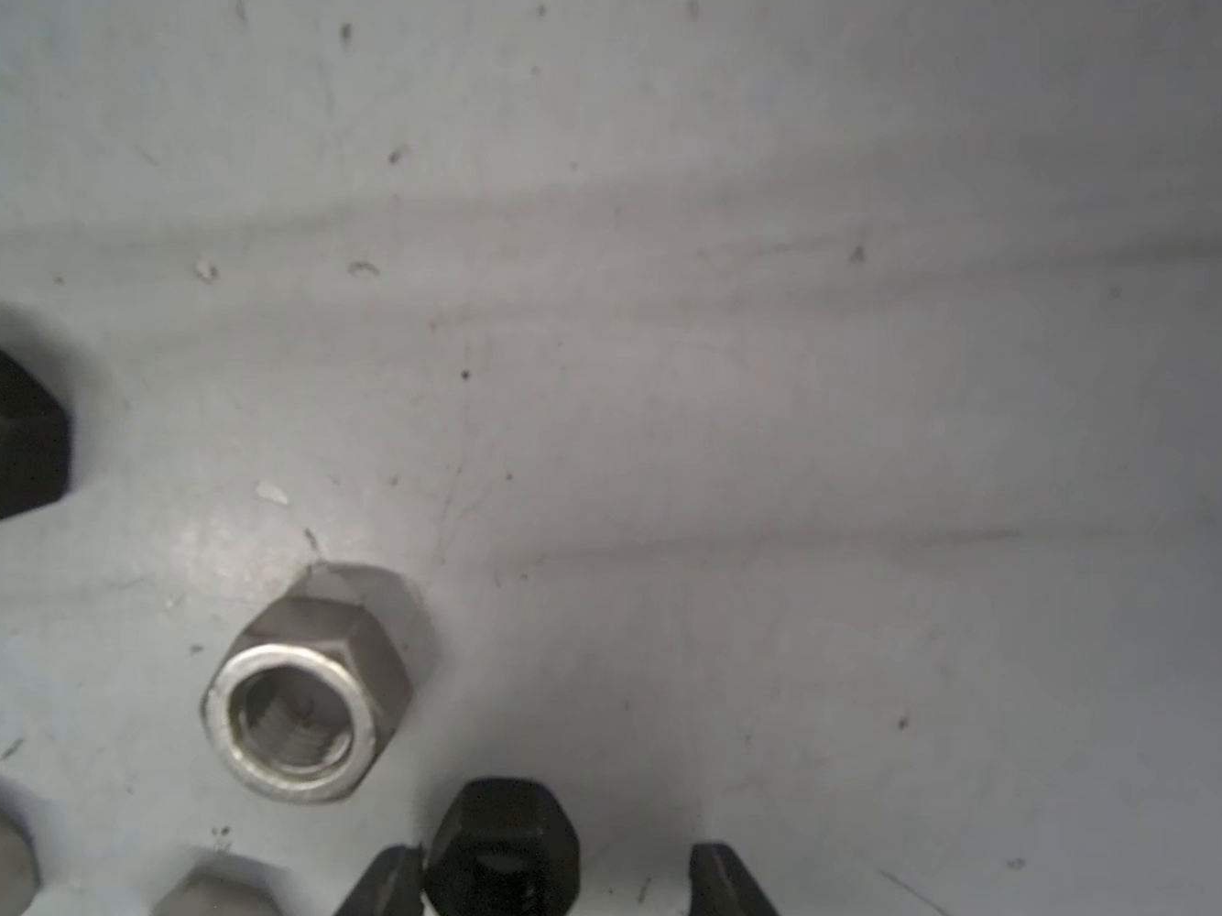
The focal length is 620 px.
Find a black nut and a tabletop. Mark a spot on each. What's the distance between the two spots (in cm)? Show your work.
Black nut: pixel (504, 862), depth ≈ 9.0 cm
Tabletop: pixel (890, 360), depth ≈ 7.6 cm
Offset in the image plane ≈ 8.2 cm
Depth offset = 9.0 - 7.6 = 1.4 cm
Straight-line distance = √(offset in the image plane² + depth offset²) = √(8.2² + 1.4²) = 8.3 cm
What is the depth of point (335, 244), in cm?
7.5
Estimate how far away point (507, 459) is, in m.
0.081
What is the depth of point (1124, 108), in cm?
6.9
